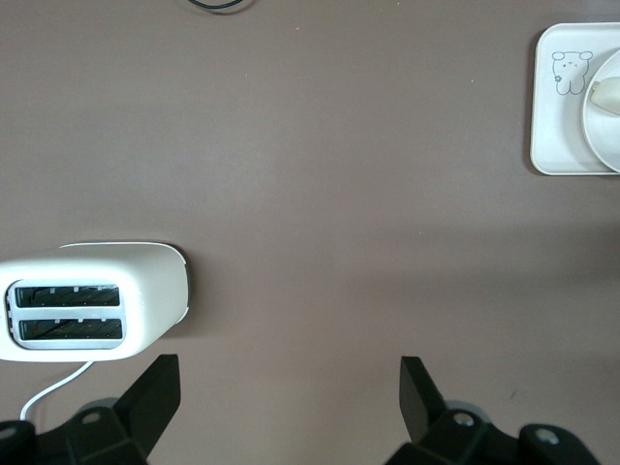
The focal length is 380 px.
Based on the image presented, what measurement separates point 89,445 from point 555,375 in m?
0.699

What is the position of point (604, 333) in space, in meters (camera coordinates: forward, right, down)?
(0.595, 0.465, 0.155)

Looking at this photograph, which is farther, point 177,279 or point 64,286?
point 177,279

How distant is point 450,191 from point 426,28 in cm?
24.6

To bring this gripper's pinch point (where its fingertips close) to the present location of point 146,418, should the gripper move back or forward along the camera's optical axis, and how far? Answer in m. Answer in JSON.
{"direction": "back", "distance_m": 0.041}

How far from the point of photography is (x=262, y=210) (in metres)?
0.583

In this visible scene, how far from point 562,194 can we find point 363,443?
0.509 meters

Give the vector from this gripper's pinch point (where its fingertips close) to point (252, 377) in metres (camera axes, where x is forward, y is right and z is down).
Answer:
(0.443, -0.088, 0.166)

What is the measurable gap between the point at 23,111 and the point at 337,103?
0.482m

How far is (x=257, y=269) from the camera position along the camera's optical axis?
59.1 cm

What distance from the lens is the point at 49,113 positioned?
57.2 cm

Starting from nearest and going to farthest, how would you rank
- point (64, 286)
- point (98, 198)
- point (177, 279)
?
point (64, 286)
point (177, 279)
point (98, 198)

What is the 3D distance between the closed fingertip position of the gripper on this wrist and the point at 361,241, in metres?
0.434

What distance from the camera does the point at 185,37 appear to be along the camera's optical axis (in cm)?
56.1

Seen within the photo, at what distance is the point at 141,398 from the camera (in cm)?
11.9

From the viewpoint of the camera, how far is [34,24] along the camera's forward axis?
561mm

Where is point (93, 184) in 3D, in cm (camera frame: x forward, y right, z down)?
(58.2, -34.3, -8.1)

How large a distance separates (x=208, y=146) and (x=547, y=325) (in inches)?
23.81

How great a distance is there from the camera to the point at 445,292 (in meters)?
0.592

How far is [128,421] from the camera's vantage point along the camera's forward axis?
0.374ft

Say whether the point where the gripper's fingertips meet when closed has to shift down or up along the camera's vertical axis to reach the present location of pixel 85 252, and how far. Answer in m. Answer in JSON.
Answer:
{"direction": "up", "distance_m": 0.041}

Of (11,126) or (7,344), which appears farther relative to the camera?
(11,126)

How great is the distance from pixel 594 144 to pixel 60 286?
760 millimetres

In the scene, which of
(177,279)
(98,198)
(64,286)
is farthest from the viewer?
(98,198)

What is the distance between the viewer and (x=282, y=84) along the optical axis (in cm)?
56.6

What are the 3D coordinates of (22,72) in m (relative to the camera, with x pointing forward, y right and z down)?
(0.567, -0.442, -0.250)

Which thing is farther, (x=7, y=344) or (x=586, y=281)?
(x=586, y=281)
